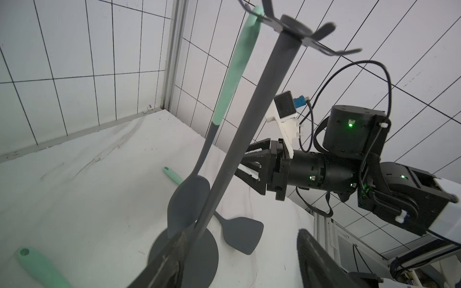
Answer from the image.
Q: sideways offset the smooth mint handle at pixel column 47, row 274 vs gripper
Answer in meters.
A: 0.289 meters to the left, roughly.
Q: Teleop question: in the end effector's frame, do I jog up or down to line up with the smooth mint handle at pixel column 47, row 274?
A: Move the gripper down.
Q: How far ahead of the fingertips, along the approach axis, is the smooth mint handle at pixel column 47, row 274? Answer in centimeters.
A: Something like 7.3 centimeters.
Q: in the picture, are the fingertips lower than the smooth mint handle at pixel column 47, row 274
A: No.
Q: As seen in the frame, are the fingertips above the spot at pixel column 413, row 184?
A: No.
